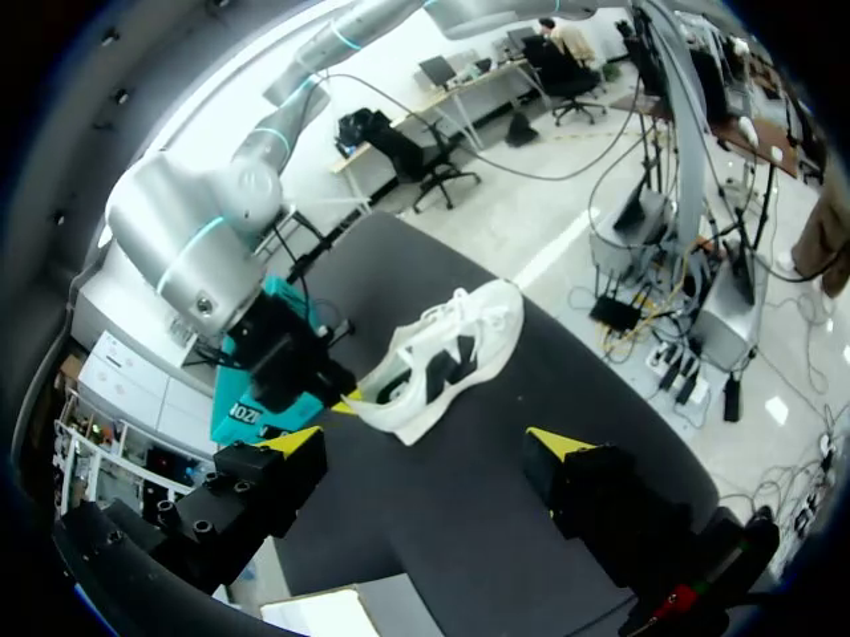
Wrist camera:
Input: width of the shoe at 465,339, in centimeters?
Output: About 11.4 cm.
